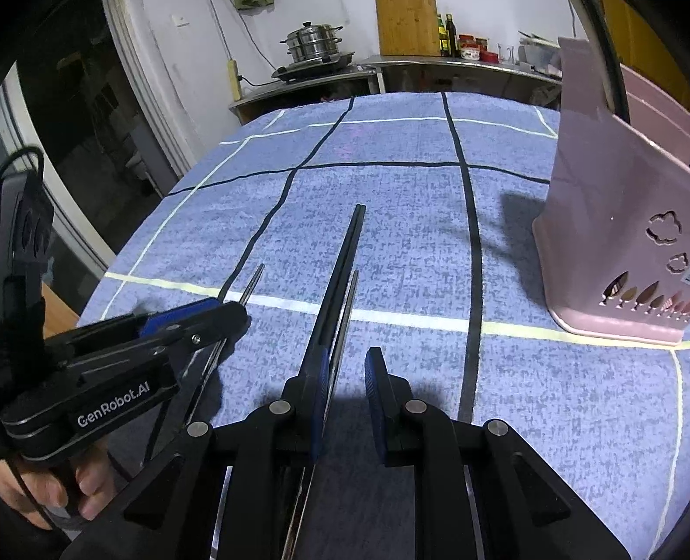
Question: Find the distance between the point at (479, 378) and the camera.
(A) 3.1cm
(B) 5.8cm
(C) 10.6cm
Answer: (C) 10.6cm

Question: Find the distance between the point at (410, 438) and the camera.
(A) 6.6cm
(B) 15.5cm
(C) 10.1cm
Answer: (A) 6.6cm

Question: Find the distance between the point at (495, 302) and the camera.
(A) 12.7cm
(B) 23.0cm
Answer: (A) 12.7cm

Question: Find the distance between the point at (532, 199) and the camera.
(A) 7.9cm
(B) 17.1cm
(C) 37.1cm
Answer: (B) 17.1cm

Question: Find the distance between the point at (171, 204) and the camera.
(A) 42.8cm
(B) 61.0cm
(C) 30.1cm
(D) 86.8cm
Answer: (C) 30.1cm

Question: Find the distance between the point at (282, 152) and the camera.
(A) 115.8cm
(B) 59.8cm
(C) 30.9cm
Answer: (C) 30.9cm

